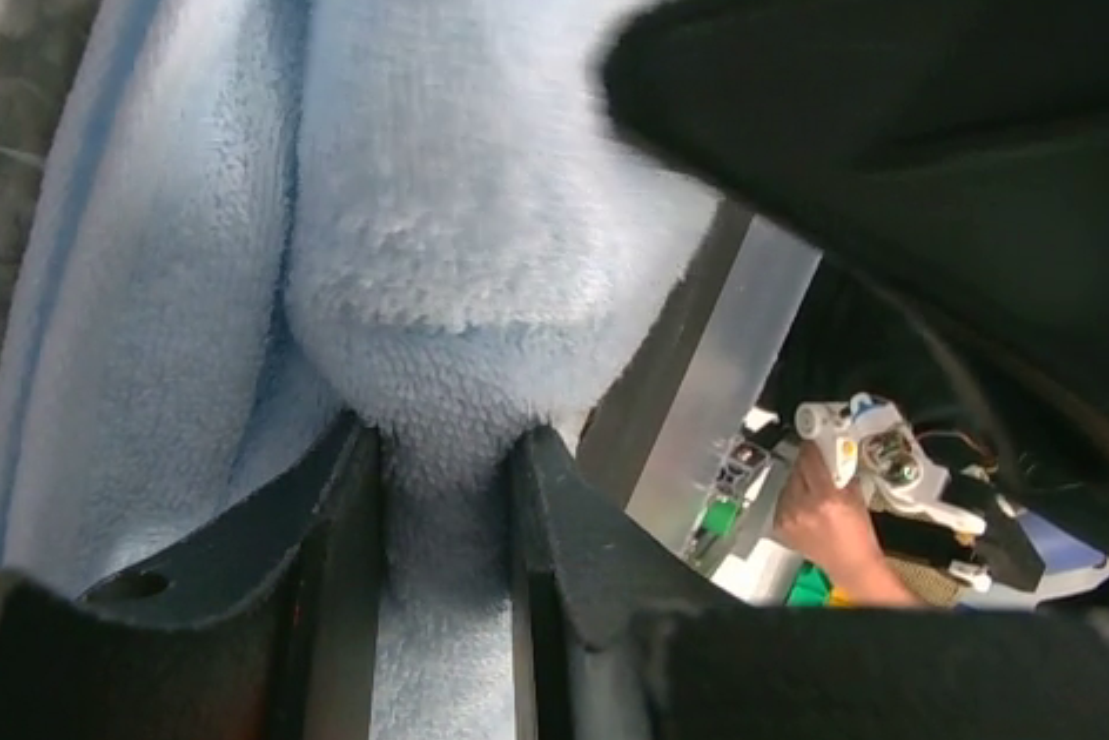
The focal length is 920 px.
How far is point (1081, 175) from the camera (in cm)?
10.6
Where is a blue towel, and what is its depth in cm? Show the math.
Location: (341, 186)
Edges: (67, 109), (643, 332)
Size in pixels = √((643 − 67)² + (332 − 109)²) = 618 px
True size ≈ 8.3 cm
Depth = focal length × true size ÷ size in pixels = 920 × 8.3 ÷ 618 = 12.4 cm
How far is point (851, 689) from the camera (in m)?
0.032
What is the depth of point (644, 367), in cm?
38.8
